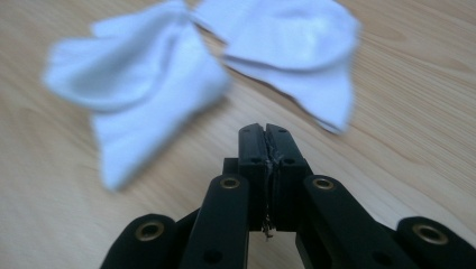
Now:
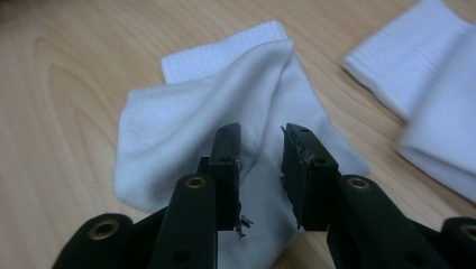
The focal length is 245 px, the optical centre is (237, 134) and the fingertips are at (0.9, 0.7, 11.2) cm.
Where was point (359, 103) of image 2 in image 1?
[208, 43]
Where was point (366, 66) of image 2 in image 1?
[205, 17]
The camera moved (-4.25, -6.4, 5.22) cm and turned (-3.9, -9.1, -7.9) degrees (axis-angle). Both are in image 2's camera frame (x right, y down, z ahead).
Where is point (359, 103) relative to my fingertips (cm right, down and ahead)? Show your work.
Same point in image 1: (208, 43)
Lens distortion: small
Corrected for the turn = (208, 43) rotated by (3.9, 9.1, 7.9) degrees = (261, 23)
Shift in x = 261 - 359 = -98 px
Pixels from centre = 261 - 237 = 24 px
Depth = (focal length * move right - pixels from centre * move ahead) / shift = (245 * (-4.25) - 24 * 5.22) / (-98) = (-1041.25 - 125.28) / (-98) = -1166.53 / (-98) = 11.9 cm
Right of the camera = (x - centre x) * depth / focal length = (359 - 237) * 11.9 / 245 = 5.9 cm
Down from the camera = (y - centre y) * depth / focal length = (103 - 134) * 11.9 / 245 = -1.5 cm
Offset = (right, down, depth) - fingertips = (5.9, -1.5, 11.9) - (0.9, 0.7, 11.2) = (5.0, -2.2, 0.7) cm
Between the fingers? no
